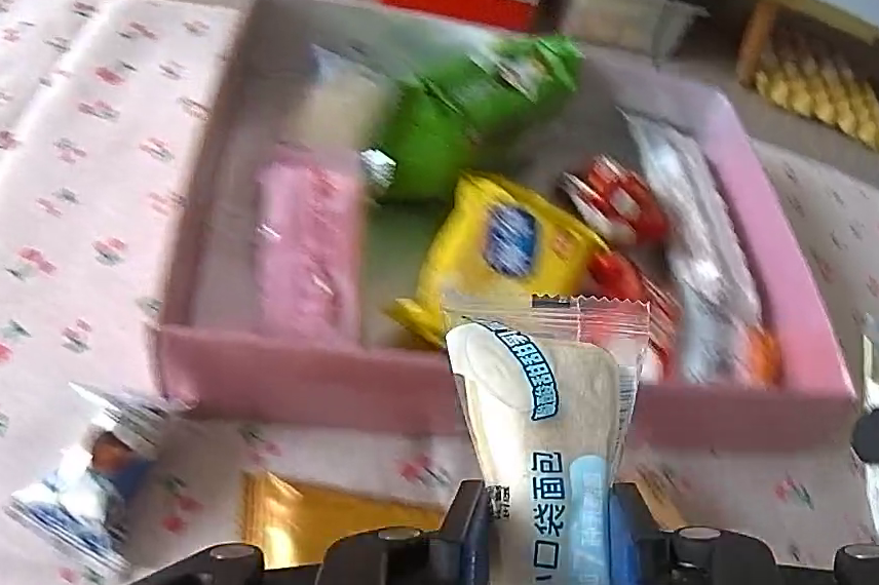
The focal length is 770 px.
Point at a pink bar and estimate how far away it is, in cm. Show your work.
Pixel: (308, 252)
Opposite edges: (256, 245), (360, 248)
Apparent span = sqrt((360 - 256)^2 + (248 - 245)^2) = 104 px
Real span ≈ 3.5 cm
Distance = focal length * real span / apparent span = 770 * 3.5 / 104 = 25.9 cm
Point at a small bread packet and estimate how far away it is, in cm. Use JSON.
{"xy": [544, 478], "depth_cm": 14.2}
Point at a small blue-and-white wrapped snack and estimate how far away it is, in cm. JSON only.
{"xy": [87, 478], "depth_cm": 18.5}
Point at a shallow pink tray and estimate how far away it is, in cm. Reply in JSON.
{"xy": [383, 384], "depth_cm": 22.4}
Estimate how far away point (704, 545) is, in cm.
10.1
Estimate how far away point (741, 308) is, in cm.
31.1
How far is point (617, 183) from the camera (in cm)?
31.3
